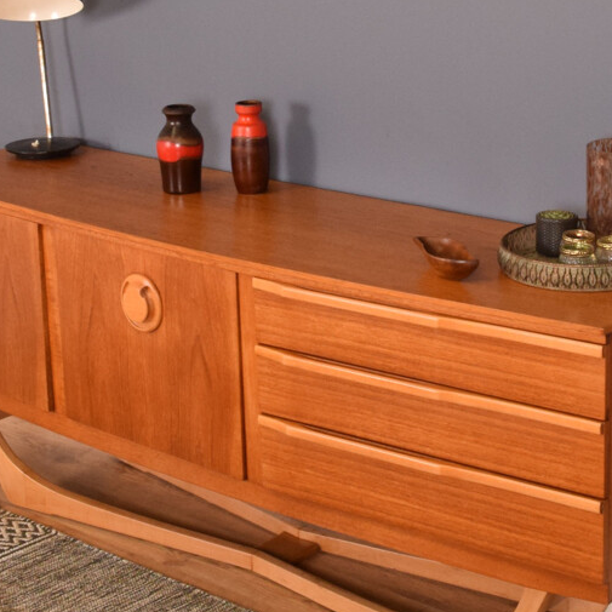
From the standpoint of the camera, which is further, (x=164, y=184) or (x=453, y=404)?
(x=164, y=184)

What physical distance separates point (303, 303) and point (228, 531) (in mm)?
812

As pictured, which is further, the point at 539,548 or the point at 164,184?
the point at 164,184

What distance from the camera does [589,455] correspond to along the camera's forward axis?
6.44ft

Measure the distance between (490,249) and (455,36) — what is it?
42 cm

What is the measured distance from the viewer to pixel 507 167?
242 centimetres

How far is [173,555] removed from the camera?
2759 millimetres

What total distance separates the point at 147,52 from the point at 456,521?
4.46 feet

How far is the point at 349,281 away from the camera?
215 centimetres

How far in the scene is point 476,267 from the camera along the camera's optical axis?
2139mm

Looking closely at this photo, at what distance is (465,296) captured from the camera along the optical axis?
2.06 m

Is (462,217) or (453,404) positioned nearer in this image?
(453,404)

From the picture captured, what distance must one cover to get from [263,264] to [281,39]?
2.15 feet

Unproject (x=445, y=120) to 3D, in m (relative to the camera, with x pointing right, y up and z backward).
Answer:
(0.26, 0.34, -2.49)

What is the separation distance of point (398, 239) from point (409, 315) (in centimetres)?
30

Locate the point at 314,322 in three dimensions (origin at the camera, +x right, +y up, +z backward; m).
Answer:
(0.01, -0.03, -2.22)

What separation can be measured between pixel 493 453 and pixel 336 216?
65 cm

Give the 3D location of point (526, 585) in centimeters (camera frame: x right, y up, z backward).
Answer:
(35, -45, -213)

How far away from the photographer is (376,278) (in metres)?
2.16

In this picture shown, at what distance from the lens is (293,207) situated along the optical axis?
2582 mm

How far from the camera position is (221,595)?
8.53ft
